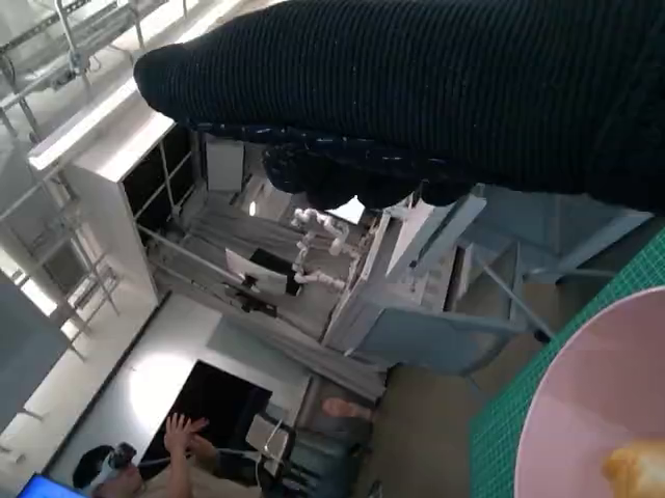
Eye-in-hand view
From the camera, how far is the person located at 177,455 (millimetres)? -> 1332 millimetres
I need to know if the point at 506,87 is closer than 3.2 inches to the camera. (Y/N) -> Y
